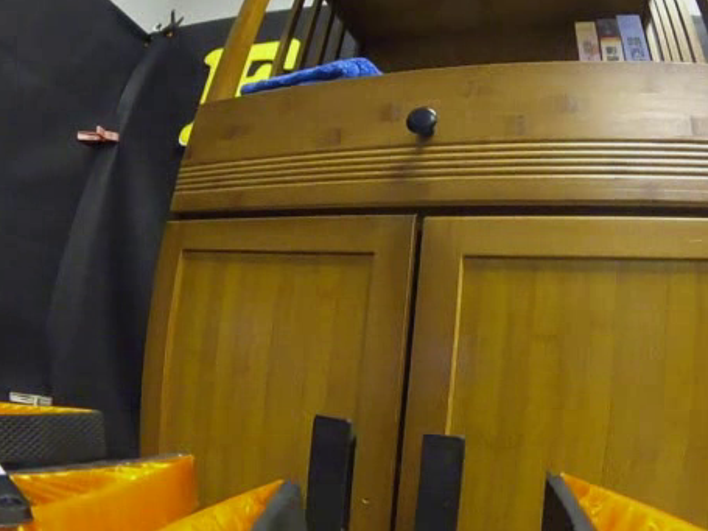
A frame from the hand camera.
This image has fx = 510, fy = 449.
Next, the distance between the point at (277,190) and the point at (350,190). (in millimeters) Roughly is fine. Just the number.
79
Can you tell me which is farther away, the point at (10,248) or the point at (227,84)?
point at (10,248)
What depth does the camera see the point at (350,190) at in millimeters? Roughly is fine. Just the number.
445
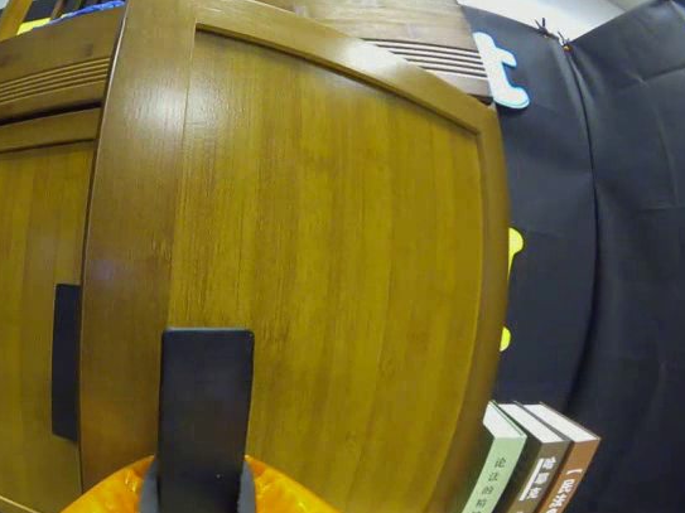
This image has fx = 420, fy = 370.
Next, the distance between the point at (285,175) and the point at (199,395). (in millimeters) Roughly is fine. Just the number.
113
Can you tell me which is farther away, the point at (477,451) or the point at (285,175)?
point at (477,451)
What depth does the camera see the point at (199,395) at in millimeters? Roughly is fine. Just the number.
109
